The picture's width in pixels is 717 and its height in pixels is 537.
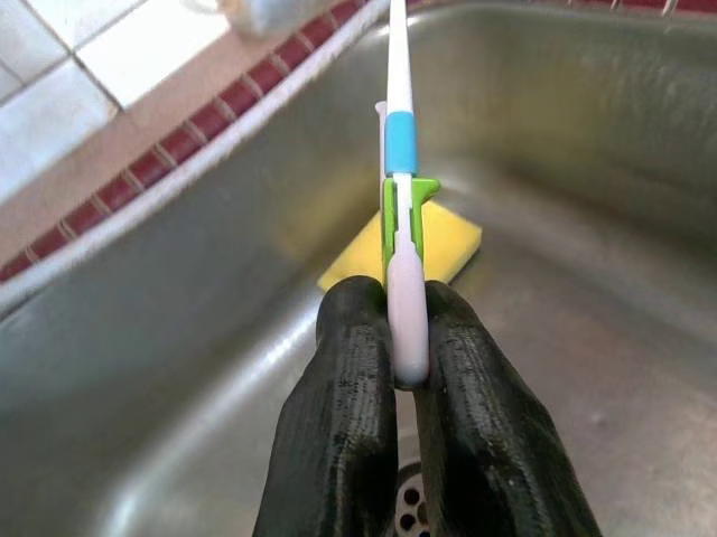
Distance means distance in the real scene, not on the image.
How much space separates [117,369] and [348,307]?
205mm

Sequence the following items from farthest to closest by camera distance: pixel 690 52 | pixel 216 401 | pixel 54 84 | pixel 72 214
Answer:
1. pixel 216 401
2. pixel 54 84
3. pixel 72 214
4. pixel 690 52

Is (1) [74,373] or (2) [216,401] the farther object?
(2) [216,401]

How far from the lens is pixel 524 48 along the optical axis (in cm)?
22.7

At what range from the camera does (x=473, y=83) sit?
25.9 centimetres

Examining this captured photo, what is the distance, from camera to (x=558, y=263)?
11.03 inches

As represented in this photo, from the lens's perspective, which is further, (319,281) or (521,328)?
(319,281)

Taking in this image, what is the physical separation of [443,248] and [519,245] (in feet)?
0.172

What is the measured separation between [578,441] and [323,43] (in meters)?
0.235

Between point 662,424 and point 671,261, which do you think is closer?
point 662,424

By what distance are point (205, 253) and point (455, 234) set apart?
0.497 ft

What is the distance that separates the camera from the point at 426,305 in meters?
0.084

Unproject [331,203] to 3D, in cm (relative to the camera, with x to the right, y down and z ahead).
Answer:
(-1.8, -3.9, 27.5)

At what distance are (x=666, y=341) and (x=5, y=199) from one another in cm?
35.7

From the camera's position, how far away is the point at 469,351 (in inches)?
2.74

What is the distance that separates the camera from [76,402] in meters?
0.228

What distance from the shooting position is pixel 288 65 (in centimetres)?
21.9

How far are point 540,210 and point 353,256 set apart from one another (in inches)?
4.92

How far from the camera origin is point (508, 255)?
295 millimetres

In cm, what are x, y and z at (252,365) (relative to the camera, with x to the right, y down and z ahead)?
(-7.0, 6.4, 29.1)

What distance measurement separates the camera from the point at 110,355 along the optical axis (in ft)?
0.747

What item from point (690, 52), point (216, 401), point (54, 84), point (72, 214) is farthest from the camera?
point (216, 401)

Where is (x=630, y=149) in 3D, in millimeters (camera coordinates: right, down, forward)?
(137, -60, 228)
